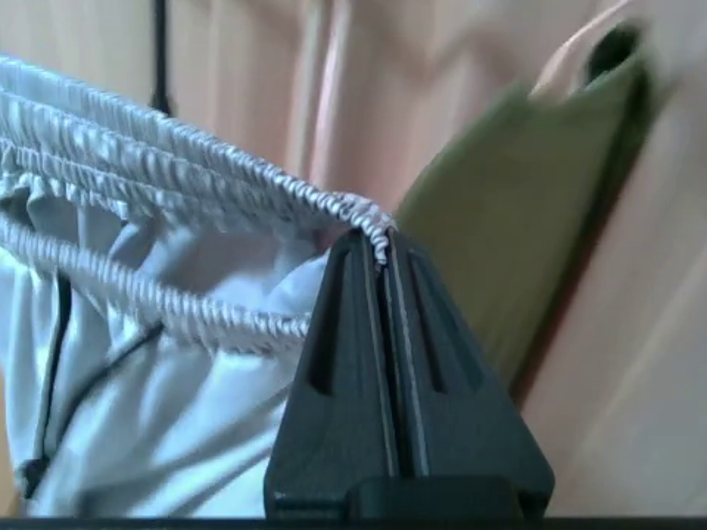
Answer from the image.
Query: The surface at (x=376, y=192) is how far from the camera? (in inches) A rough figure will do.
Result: 24 in
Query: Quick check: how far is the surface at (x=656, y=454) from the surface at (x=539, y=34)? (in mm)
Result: 476 mm
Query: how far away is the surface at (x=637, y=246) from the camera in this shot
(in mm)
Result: 476 mm
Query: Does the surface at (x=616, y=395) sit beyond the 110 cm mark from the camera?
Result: no
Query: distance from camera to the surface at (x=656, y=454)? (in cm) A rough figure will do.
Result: 55 cm
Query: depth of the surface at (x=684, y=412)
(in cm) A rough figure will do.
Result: 51 cm
